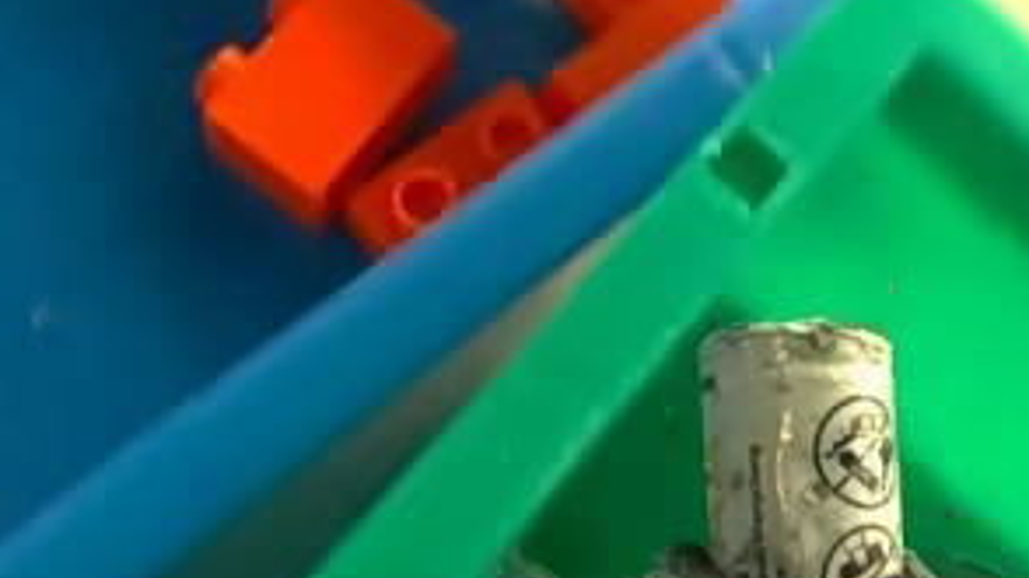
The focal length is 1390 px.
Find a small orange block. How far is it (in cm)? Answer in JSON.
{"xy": [302, 110], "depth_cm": 18.3}
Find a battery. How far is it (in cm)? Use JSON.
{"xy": [799, 408], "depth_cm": 9.3}
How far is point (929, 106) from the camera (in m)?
0.14
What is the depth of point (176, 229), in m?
0.19
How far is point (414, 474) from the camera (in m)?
0.12
